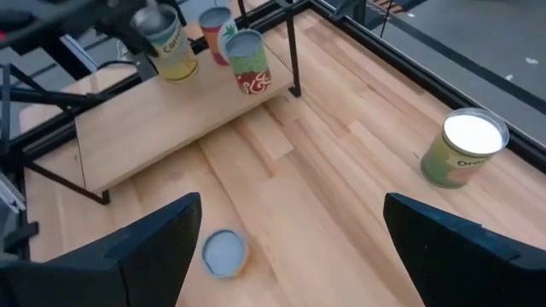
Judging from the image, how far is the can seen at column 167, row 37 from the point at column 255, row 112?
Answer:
199 mm
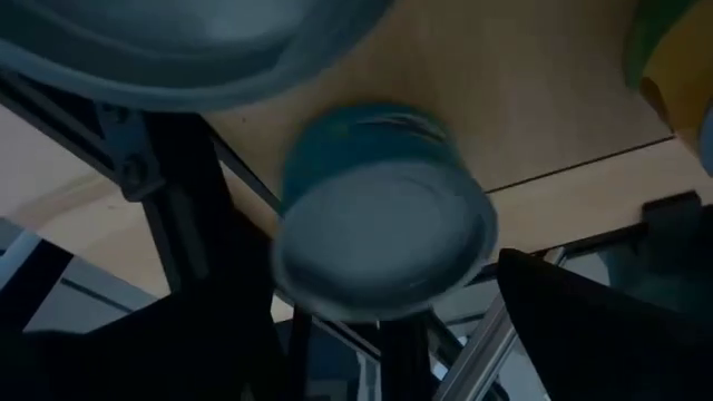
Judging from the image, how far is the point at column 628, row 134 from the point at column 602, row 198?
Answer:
75 mm
